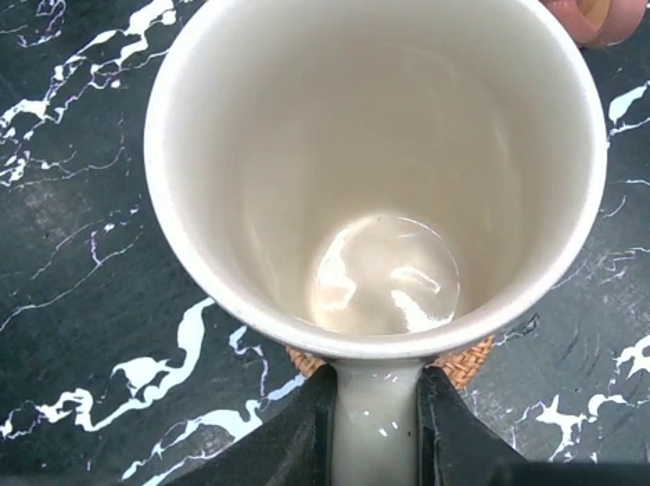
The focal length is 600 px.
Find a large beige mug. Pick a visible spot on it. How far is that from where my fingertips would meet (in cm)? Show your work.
Where the fingertips would meet: pixel (379, 379), depth ≈ 14.9 cm
Large beige mug: pixel (374, 128), depth ≈ 16.0 cm
Forward = object depth − fingertip depth = 16.0 − 14.9 = 1.1 cm
Right of the fingertips ≈ -0.2 cm
Down from the fingertips ≈ -6.6 cm
Total distance = √(forward² + right² + down²) = √(1.1² + (-0.2)² + (-6.6)²) = 6.7 cm
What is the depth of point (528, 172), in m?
0.140
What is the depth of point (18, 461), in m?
0.252
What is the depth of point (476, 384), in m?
0.266
